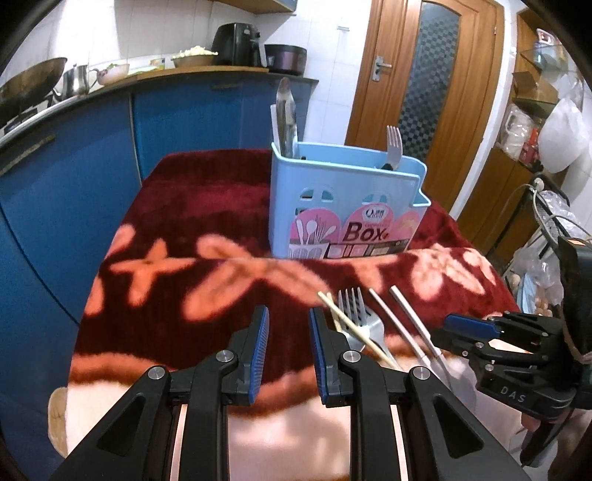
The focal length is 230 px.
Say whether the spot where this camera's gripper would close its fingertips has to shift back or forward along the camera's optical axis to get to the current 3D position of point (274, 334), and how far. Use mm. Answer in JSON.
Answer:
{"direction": "forward", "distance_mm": 47}

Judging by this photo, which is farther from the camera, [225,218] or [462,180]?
[462,180]

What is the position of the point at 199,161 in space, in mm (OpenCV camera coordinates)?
(-183, -183, 405)

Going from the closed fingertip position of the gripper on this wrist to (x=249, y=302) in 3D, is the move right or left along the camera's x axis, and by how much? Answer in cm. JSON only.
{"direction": "left", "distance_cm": 3.6}

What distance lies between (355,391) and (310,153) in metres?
0.226

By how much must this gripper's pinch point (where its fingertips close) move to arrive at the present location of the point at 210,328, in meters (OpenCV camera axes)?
(-0.066, 0.027, 0.042)

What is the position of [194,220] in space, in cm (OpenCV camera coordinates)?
(-12.3, -4.2, 27.4)

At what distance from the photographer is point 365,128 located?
127.0 centimetres

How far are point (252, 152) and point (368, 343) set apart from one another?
436 mm

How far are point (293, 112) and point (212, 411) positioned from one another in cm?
23.7

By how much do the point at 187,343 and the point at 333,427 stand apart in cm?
12.9

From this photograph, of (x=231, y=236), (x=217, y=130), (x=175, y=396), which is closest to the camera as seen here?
(x=175, y=396)

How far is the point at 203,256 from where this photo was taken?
25.2cm

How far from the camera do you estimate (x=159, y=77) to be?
361 millimetres

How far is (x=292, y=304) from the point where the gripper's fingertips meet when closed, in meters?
0.070

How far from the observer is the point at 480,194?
95.6cm

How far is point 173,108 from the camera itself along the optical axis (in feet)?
1.571

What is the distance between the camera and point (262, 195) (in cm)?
32.8

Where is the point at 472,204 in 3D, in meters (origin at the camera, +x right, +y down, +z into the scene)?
(1.101, -0.293, 1.042)

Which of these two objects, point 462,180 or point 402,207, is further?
point 462,180

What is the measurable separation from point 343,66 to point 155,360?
1611 millimetres

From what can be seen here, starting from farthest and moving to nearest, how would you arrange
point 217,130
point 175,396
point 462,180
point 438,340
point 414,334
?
point 462,180 → point 217,130 → point 414,334 → point 438,340 → point 175,396

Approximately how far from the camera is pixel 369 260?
256 mm

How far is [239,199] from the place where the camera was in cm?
31.3

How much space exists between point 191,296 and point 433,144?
154.8cm

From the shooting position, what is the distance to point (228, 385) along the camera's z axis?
67 millimetres

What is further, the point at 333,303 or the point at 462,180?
the point at 462,180
